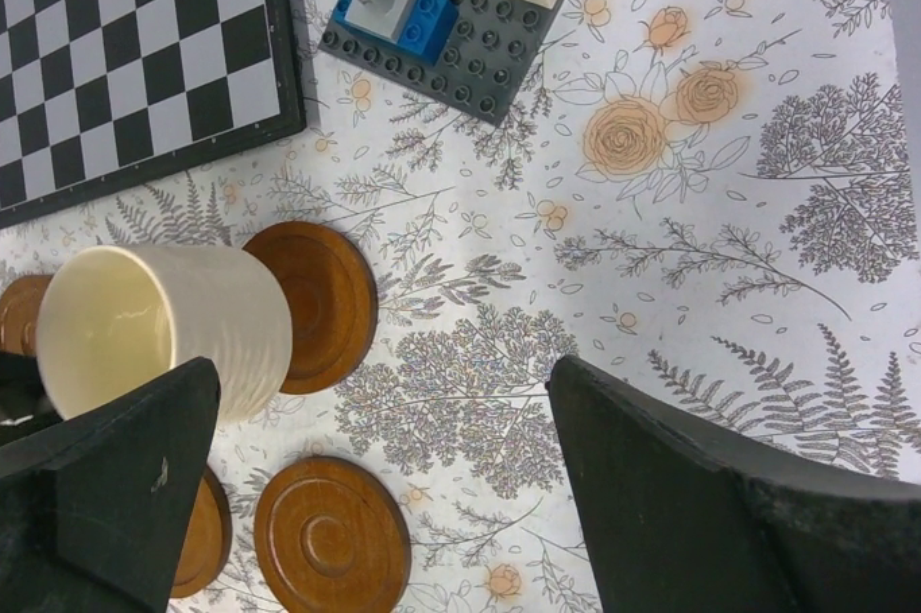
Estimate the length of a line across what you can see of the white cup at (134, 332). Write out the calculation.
Real span: about 12.2 cm
Edges: (37, 331), (290, 336)
Span in pixels = sqrt((290 - 37)^2 + (336 - 331)^2) = 253 px
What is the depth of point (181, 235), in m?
0.422
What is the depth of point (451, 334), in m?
0.336
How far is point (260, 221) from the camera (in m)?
0.391
